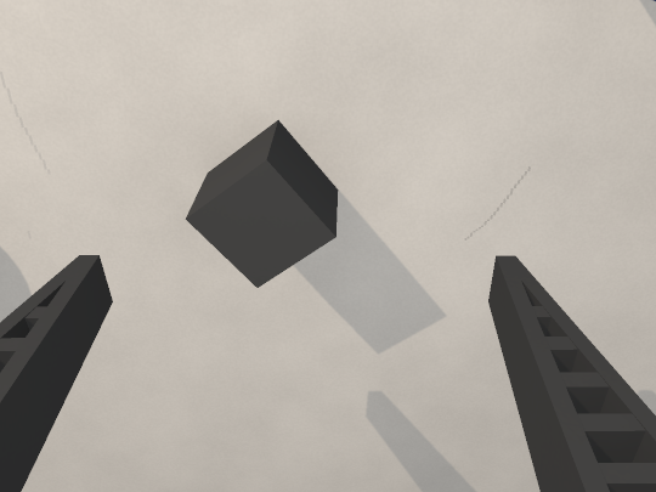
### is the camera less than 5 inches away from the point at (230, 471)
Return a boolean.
False

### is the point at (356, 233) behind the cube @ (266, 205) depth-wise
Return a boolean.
True

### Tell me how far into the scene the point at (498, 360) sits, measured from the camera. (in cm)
Approx. 18.5 centimeters.

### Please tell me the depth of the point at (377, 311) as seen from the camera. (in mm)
Approx. 176 millimeters.

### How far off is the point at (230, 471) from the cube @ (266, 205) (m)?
Approx. 0.127 meters.

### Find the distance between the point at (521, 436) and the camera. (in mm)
Approx. 203 millimeters.

